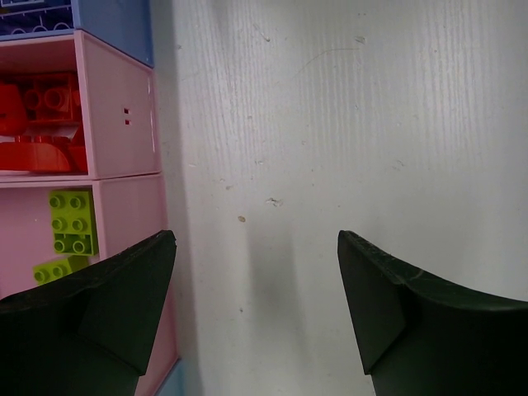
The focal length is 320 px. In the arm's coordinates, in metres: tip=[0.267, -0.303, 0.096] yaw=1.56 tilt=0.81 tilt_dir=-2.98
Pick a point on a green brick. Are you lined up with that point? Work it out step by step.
Green brick: pixel (46, 272)
Spot straight below the gripper: (279, 214)
Gap right in the picture ≈ -0.171 m
Gap up in the picture ≈ -0.043 m
Picture right, in the arm's axes = (cos(yaw), sin(yaw)) = (cos(1.56), sin(1.56)) = (0.011, 1.000)
Picture up, in the arm's axes = (-sin(yaw), cos(yaw)) = (-1.000, 0.011)
Move = gap right × picture right + gap up × picture up = -0.171 × (0.011, 1.000) + (-0.043) × (-1.000, 0.011) = (0.041, -0.171) m
Target = tip + move = (0.267, -0.303) + (0.041, -0.171) = (0.308, -0.474) m
Distance to move = √(0.041² + (-0.171)²) = 0.176 m
Lined up (within 0.02 m)? 0.176 ≥ 0.02, so no
